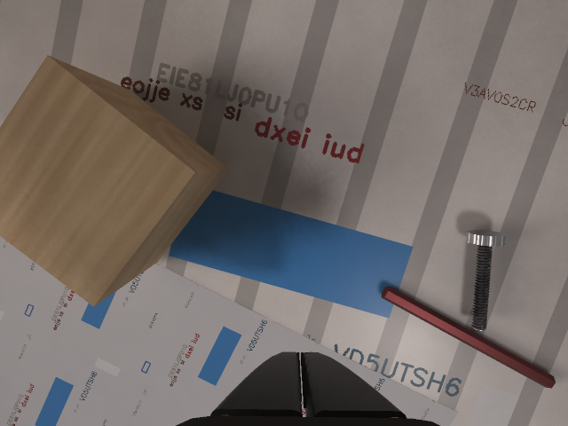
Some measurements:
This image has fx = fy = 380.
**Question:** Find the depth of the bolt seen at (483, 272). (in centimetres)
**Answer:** 15.6 centimetres

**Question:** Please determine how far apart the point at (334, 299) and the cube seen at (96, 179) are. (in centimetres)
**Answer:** 10.8 centimetres

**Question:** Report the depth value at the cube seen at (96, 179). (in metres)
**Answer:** 0.112 metres

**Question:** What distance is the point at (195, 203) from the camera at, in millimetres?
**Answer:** 150 millimetres

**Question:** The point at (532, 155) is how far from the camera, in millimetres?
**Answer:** 158 millimetres

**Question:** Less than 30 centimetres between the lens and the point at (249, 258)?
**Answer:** Yes

